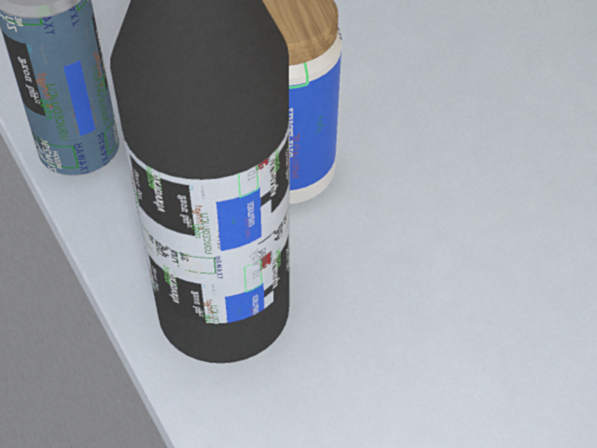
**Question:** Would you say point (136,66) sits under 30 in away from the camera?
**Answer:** Yes.

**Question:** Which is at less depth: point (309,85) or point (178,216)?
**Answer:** Point (178,216).

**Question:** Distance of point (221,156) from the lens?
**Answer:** 15.4 in.

